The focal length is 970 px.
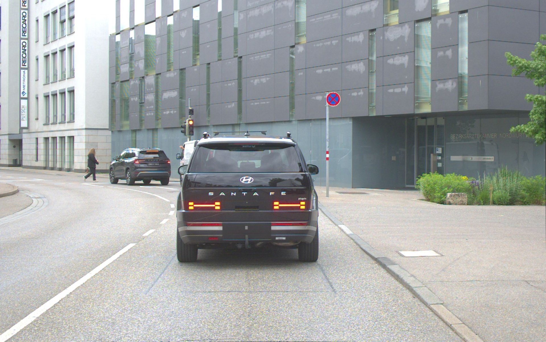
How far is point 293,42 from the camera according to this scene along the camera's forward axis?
4270cm

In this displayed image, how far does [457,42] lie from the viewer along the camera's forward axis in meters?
32.1

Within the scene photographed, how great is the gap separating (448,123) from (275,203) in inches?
1064

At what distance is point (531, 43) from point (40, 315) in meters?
25.1

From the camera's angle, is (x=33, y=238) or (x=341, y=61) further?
(x=341, y=61)

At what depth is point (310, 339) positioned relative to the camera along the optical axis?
7959mm

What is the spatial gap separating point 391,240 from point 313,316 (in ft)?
24.5

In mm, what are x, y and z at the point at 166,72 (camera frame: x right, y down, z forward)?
(-6238, -5594, 58124)

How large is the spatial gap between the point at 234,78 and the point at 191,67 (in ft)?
20.1

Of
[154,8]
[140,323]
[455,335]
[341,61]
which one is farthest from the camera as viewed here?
[154,8]

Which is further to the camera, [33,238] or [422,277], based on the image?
[33,238]

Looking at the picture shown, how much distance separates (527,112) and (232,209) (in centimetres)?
2359

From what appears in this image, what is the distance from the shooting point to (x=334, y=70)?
39.4 metres

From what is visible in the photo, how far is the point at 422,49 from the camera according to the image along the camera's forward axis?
111 feet

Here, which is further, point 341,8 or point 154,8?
point 154,8

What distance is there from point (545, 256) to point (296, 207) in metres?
3.79

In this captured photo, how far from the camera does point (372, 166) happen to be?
38.3 metres

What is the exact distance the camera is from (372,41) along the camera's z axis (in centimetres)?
3667

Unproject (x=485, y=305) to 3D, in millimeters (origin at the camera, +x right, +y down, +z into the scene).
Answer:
(2047, 1298, 9287)

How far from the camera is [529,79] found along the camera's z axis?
3101 centimetres

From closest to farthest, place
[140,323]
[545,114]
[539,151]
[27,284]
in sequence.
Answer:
[140,323], [27,284], [545,114], [539,151]

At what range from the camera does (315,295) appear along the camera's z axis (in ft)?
33.6

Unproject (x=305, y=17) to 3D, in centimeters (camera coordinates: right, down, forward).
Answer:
(149, -639, 4199)
